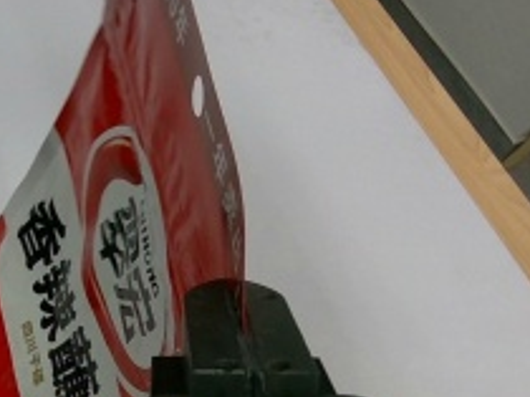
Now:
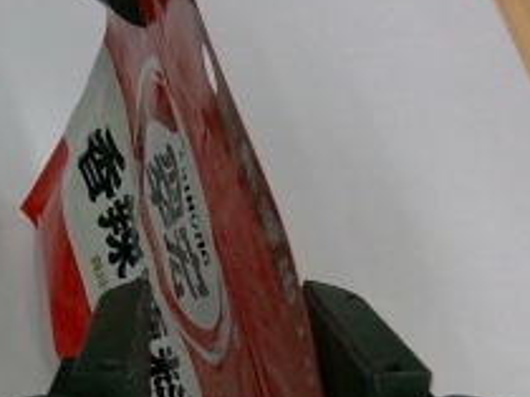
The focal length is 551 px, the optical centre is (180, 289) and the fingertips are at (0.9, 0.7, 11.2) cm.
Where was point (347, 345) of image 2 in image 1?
[247, 345]
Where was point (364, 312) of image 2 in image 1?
[278, 311]
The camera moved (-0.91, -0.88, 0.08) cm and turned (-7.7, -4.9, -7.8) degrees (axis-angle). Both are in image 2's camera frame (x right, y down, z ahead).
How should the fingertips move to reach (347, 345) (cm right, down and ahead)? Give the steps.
Same point in image 1: (247, 345)
Lens distortion: small
With the camera's turn undone = (247, 345) rotated by (7.7, 4.9, 7.8) degrees = (292, 283)
Shift in y = 283 - 345 = -62 px
Pixels from centre = 283 - 289 = -6 px
Depth = (focal length * move down - pixels from centre * move ahead) / shift = (551 * (-0.88) - (-6) * 0.08) / (-62) = (-484.88 - (-0.48)) / (-62) = -484.4 / (-62) = 7.8 cm
Right of the camera = (x - centre x) * depth / focal length = (347 - 180) * 7.8 / 551 = 2.4 cm
Down from the camera = (y - centre y) * depth / focal length = (345 - 289) * 7.8 / 551 = 0.8 cm
From the fingertips = (right, down, depth) - fingertips = (2.4, 0.8, 7.8) - (0.9, 0.7, 11.2) = (1.5, 0.1, -3.4) cm
Between the fingers? maybe
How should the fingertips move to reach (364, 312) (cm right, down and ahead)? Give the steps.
Same point in image 1: (278, 311)
Lens distortion: small
With the camera's turn undone = (278, 311) rotated by (7.7, 4.9, 7.8) degrees = (329, 253)
Shift in y = 253 - 312 = -59 px
Pixels from centre = 253 - 289 = -36 px
Depth = (focal length * move down - pixels from centre * move ahead) / shift = (551 * (-0.88) - (-36) * 0.08) / (-59) = (-484.88 - (-2.88)) / (-59) = -482 / (-59) = 8.2 cm
Right of the camera = (x - centre x) * depth / focal length = (364 - 180) * 8.2 / 551 = 2.7 cm
Down from the camera = (y - centre y) * depth / focal length = (312 - 289) * 8.2 / 551 = 0.3 cm
From the fingertips = (right, down, depth) - fingertips = (2.7, 0.3, 8.2) - (0.9, 0.7, 11.2) = (1.8, -0.4, -3.0) cm
Between the fingers? maybe
